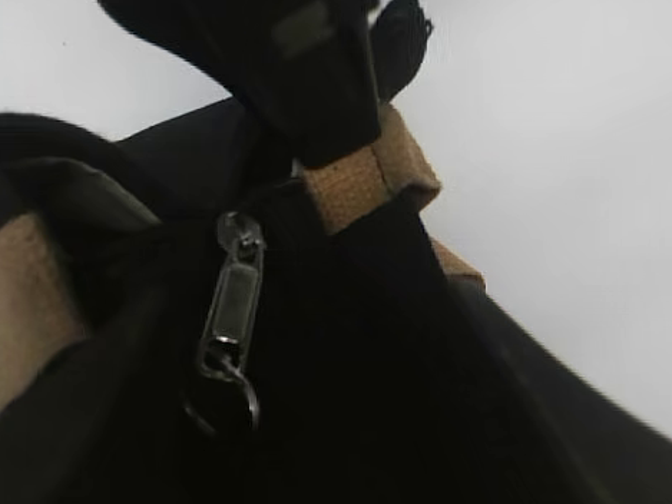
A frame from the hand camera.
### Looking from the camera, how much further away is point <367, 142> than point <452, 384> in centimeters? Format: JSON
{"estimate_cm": 5.1}

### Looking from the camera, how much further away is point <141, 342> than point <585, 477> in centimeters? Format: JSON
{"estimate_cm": 2.7}

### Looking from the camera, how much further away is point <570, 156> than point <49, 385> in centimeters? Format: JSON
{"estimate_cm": 26.8}

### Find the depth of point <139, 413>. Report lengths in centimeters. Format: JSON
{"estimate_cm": 9.6}

